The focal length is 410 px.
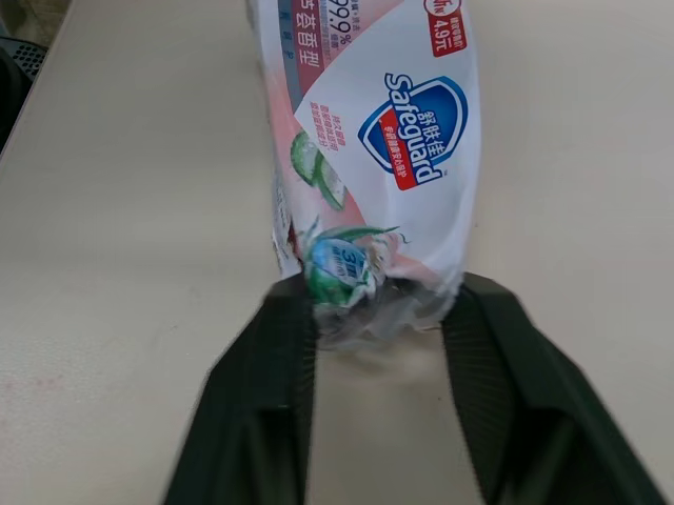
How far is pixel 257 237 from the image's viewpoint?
12.2cm

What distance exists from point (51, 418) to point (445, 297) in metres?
0.101

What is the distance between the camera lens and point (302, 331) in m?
0.069

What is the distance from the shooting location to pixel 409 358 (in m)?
0.096

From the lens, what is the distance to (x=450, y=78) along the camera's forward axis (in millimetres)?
103

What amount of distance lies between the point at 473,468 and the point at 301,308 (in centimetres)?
4.4

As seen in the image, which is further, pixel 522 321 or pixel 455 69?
pixel 455 69

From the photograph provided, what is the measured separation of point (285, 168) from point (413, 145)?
3.1cm

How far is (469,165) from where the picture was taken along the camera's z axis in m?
0.099

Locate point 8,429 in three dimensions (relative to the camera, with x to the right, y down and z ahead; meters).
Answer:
(-0.081, 0.043, 0.100)

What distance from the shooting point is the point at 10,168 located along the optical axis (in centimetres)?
13.5

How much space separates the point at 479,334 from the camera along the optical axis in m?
0.072

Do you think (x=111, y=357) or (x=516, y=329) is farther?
(x=111, y=357)

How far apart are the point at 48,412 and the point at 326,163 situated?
9.3 cm

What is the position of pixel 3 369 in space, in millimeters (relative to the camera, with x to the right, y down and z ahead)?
(-88, 30, 106)

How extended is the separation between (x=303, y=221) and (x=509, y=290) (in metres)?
0.044

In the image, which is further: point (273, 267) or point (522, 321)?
point (273, 267)

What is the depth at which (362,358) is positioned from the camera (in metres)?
0.097

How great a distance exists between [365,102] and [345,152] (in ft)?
0.049

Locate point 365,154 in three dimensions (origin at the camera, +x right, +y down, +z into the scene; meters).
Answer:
(0.006, -0.023, 0.097)

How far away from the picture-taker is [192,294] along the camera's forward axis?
0.382 ft
